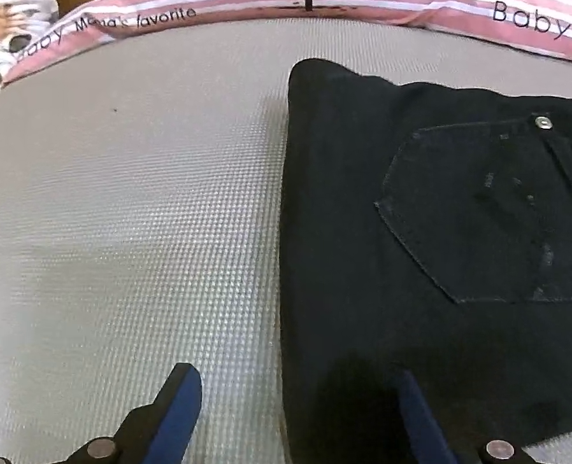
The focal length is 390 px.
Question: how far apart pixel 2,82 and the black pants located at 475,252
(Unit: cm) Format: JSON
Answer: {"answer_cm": 59.5}

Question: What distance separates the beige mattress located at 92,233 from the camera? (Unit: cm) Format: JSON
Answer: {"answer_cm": 22.4}

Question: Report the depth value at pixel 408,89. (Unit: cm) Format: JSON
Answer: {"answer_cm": 22.6}

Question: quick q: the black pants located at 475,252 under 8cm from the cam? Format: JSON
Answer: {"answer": false}

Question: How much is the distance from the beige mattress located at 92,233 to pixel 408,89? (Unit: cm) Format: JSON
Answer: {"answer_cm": 21.6}

